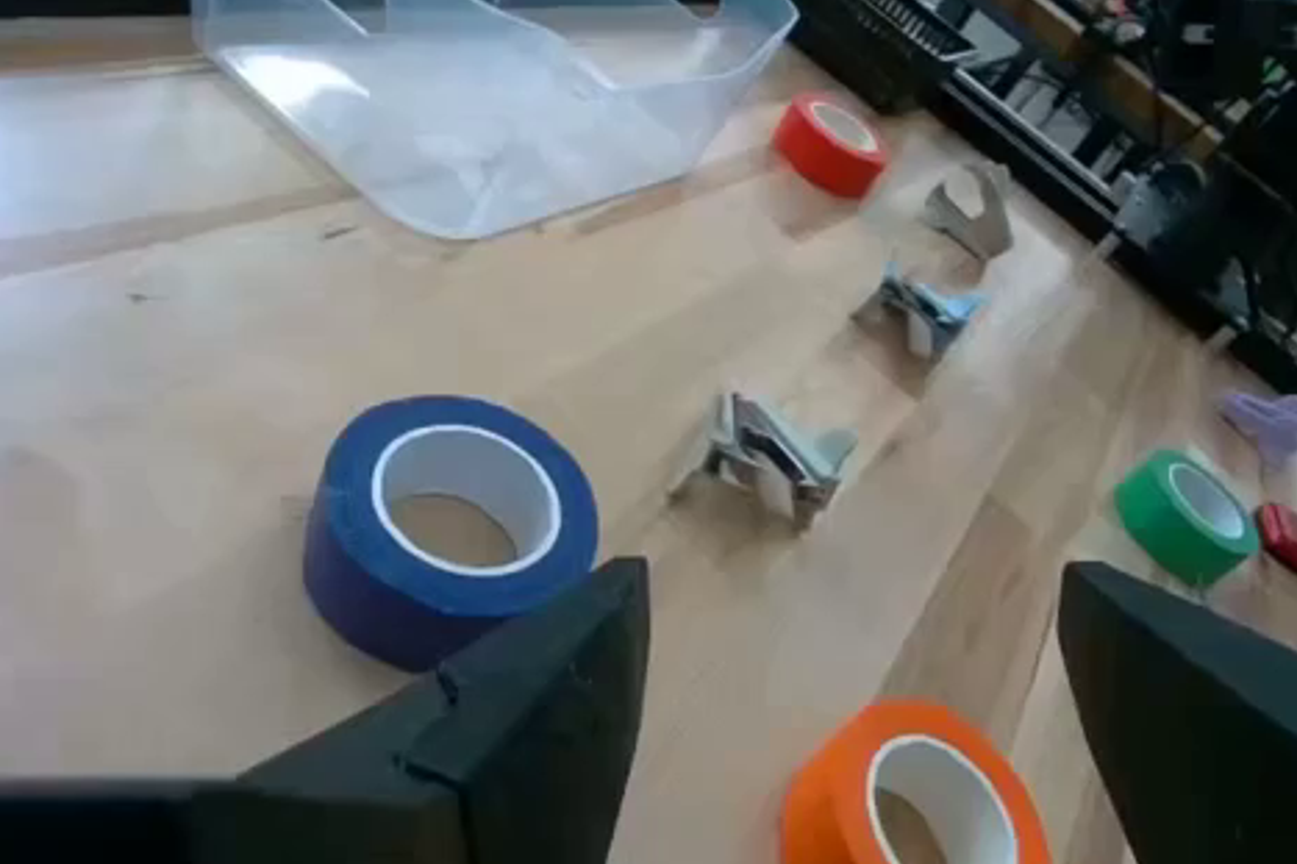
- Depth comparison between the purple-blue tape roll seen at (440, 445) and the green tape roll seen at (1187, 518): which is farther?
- the green tape roll
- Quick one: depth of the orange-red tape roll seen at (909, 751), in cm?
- 22.8 cm
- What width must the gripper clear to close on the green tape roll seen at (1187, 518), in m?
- 0.058 m
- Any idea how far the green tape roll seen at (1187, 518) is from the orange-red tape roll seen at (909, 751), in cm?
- 22.4 cm
